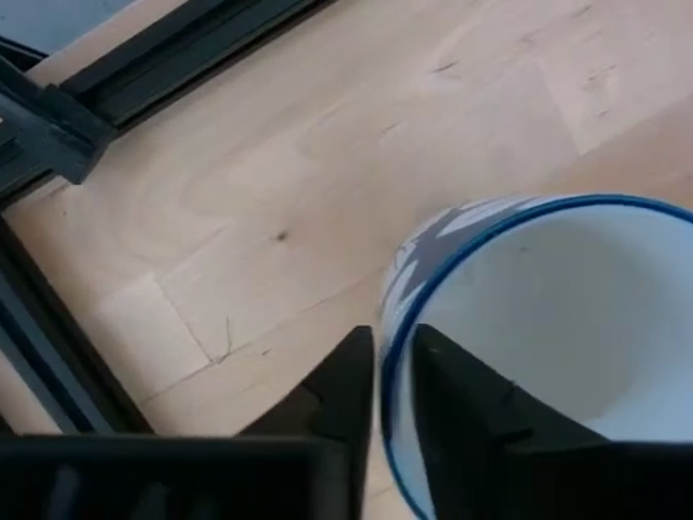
Distance, the point at [270, 126] to the point at [74, 289]? (in centimeters) Format: JSON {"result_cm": 10.8}
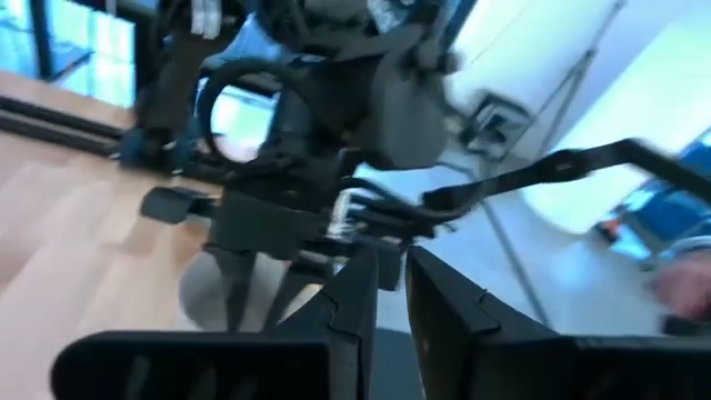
Distance, the point at [37, 238] to the point at [397, 53]? (in centimeters) Format: JSON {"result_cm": 61.4}
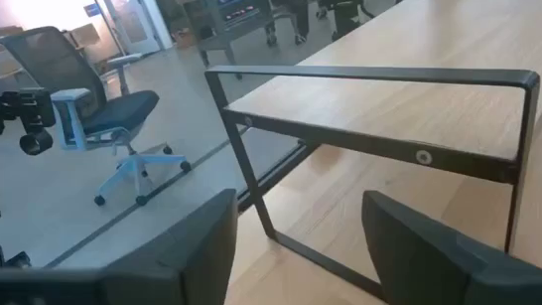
Distance, the point at [340, 218] to the point at [73, 22]? (in centimeters) Format: JSON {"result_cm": 378.9}
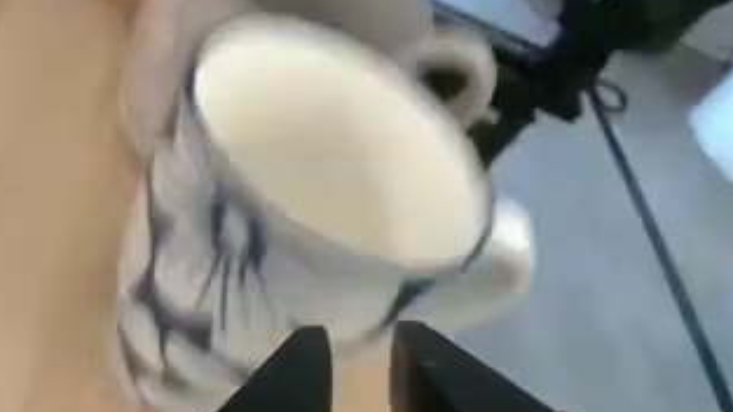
Distance, the point at [382, 225] to the point at [165, 64]? (in centimeters) Format: JSON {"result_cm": 10.8}
